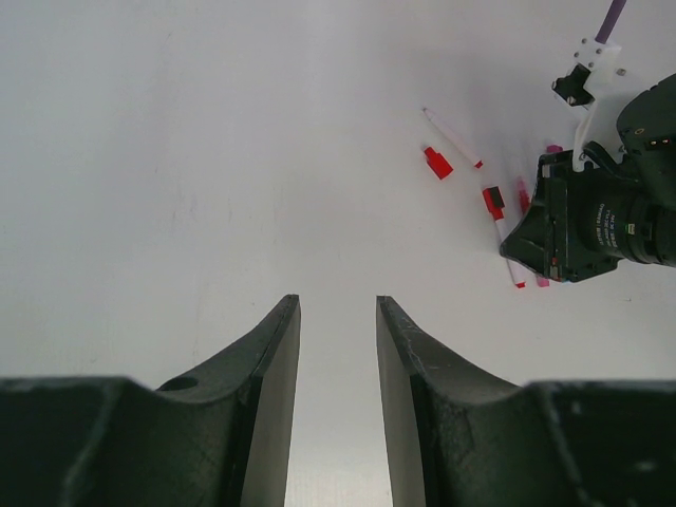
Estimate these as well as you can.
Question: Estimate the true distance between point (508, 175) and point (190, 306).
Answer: about 34.0 centimeters

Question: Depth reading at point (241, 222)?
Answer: about 37.3 centimeters

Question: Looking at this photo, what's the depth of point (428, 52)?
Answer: about 44.7 centimeters

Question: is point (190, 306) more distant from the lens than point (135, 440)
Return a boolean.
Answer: true

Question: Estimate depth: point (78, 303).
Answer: about 33.7 centimeters

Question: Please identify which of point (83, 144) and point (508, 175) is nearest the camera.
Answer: point (83, 144)

